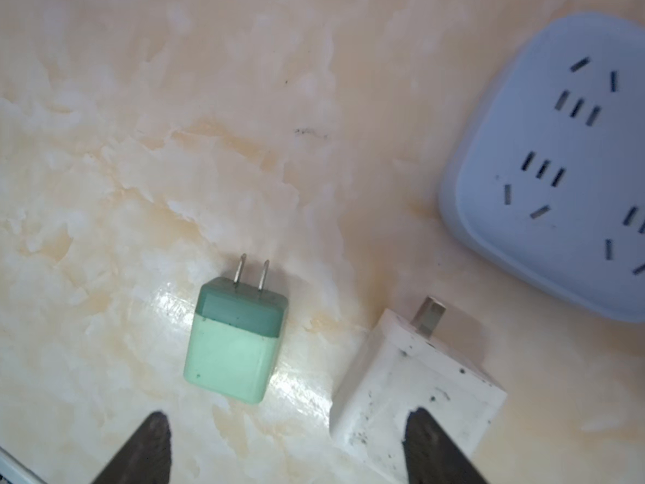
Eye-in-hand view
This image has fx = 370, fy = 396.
Operator: from the fingertips, is the teal plug under 0.06 m away
Answer yes or no.
Robot: No
